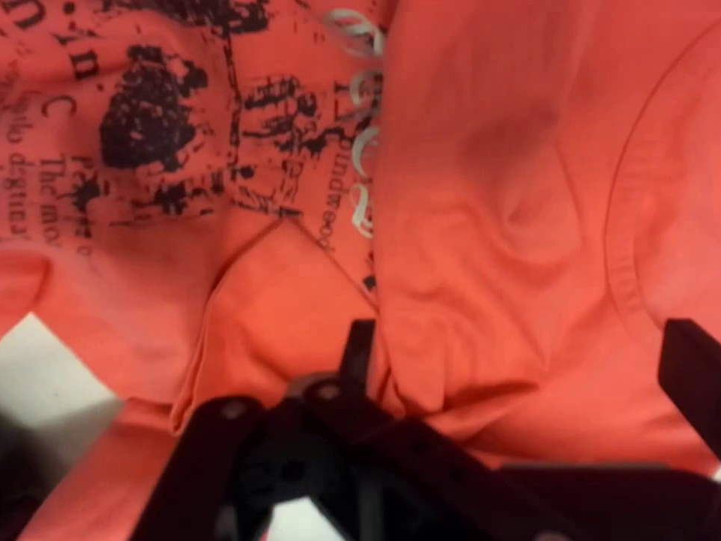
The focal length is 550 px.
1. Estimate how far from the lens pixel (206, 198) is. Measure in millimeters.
233 mm
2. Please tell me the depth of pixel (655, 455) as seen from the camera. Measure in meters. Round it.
0.29 m
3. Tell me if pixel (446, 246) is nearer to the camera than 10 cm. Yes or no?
No
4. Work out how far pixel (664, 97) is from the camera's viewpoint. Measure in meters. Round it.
0.22 m
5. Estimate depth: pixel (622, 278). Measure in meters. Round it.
0.25 m
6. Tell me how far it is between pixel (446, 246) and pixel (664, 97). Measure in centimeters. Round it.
11 cm
